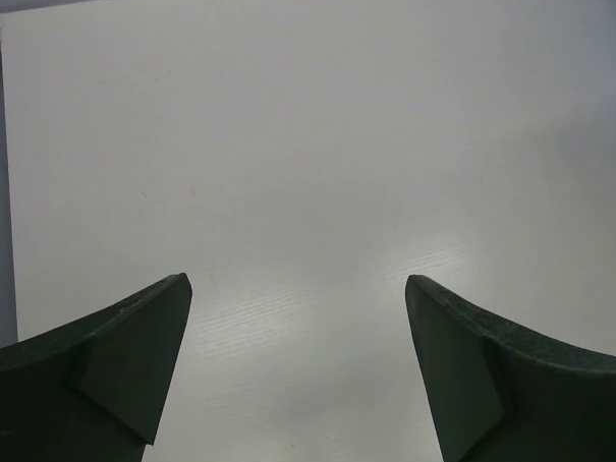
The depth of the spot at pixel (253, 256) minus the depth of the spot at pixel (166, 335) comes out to 0.31 m.
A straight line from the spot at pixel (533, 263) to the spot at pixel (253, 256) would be 0.32 m long.
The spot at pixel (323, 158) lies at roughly 0.48 m from the camera.
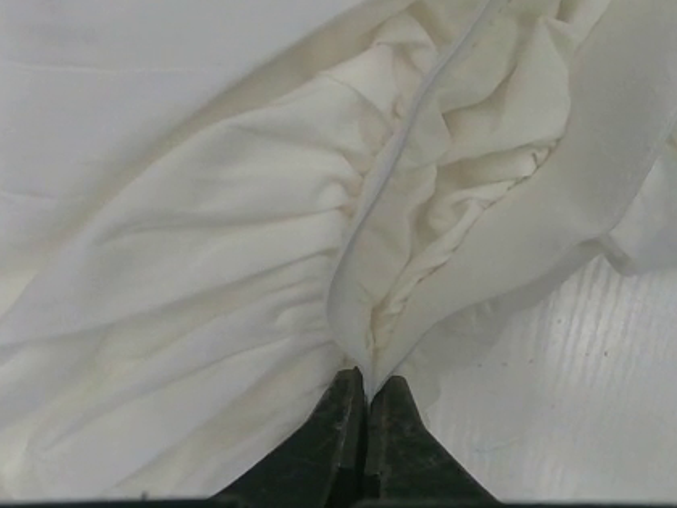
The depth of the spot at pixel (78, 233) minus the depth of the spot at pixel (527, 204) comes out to 0.03 m.
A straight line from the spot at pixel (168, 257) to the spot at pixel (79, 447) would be 0.07 m long.
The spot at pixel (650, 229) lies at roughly 0.19 m from the camera.
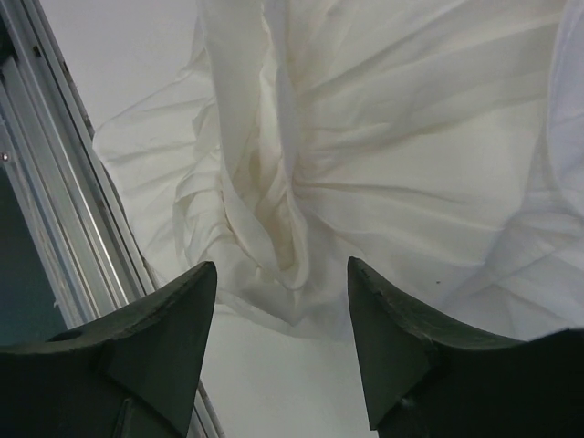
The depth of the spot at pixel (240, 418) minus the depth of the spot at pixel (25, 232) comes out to -0.10 m.
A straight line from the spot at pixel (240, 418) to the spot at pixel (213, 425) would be 0.03 m long.
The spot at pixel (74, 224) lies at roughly 0.34 m from the camera.
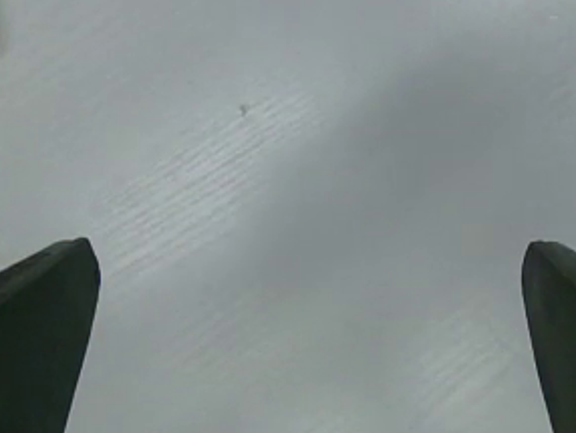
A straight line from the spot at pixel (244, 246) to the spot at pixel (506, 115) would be 0.11 m long.
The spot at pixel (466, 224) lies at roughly 0.30 m from the camera.
